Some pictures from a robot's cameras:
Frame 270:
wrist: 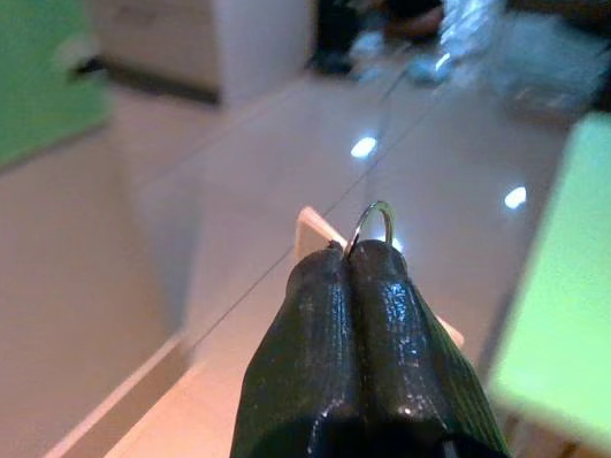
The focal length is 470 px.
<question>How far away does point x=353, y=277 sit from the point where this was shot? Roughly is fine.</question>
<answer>Roughly 0.08 metres</answer>
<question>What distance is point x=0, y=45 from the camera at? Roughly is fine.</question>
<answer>Roughly 0.44 metres</answer>
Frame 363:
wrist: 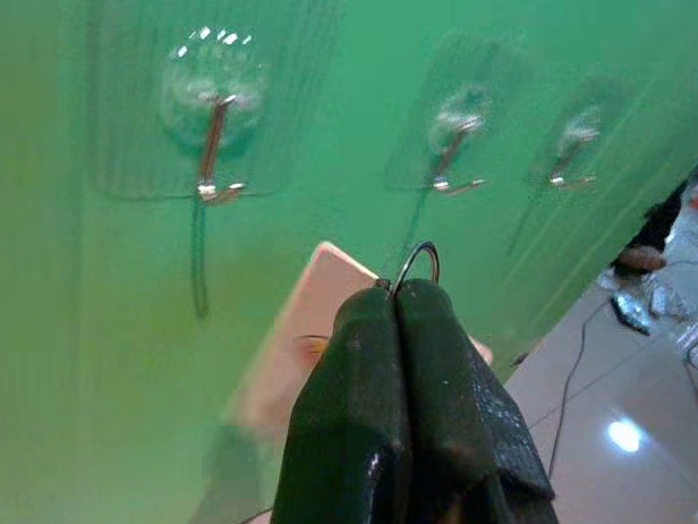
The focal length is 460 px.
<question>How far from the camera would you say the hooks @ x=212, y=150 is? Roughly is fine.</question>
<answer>Roughly 0.13 metres</answer>
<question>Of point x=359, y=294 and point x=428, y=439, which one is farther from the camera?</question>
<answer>Point x=359, y=294</answer>
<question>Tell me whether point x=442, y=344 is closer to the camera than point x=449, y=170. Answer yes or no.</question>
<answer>Yes</answer>
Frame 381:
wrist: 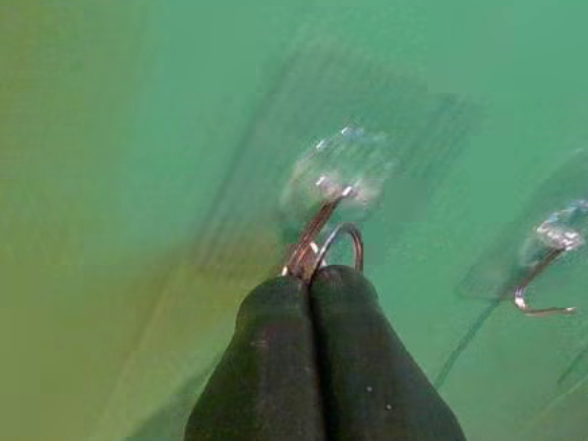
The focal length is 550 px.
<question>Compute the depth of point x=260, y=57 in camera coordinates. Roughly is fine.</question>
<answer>Roughly 0.09 metres</answer>
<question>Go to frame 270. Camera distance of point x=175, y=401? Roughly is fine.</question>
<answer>Roughly 0.85 metres</answer>
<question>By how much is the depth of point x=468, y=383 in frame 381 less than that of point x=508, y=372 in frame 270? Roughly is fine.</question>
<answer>0.08 metres</answer>
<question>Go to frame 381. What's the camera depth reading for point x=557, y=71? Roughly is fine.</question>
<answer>Roughly 0.12 metres</answer>
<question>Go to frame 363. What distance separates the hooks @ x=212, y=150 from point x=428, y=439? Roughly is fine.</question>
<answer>Roughly 0.10 metres</answer>
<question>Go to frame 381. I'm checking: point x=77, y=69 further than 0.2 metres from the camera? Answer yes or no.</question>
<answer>No</answer>
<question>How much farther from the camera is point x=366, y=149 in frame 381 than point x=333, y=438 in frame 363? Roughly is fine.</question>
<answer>0.05 metres</answer>
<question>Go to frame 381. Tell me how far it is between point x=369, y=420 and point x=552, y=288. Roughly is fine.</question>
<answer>Roughly 0.14 metres</answer>
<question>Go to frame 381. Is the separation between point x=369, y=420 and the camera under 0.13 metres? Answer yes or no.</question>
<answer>Yes</answer>
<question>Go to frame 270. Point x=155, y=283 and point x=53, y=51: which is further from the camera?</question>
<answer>Point x=155, y=283</answer>
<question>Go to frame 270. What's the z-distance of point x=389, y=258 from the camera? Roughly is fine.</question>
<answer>Roughly 0.08 metres</answer>
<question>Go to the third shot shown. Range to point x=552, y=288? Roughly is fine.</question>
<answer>Roughly 0.18 metres</answer>
